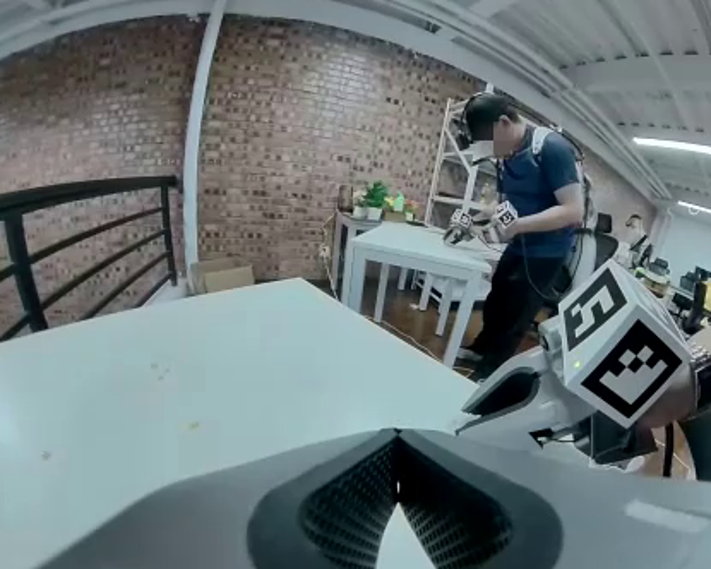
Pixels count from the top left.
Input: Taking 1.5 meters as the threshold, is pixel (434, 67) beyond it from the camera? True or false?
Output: true
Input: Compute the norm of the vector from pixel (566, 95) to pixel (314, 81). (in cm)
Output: 266.3 centimeters
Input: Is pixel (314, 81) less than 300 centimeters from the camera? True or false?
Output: true
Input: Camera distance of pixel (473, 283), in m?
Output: 0.992 meters
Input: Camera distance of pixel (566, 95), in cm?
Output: 197.3 centimeters
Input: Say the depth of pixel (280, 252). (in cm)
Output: 235.0 centimeters
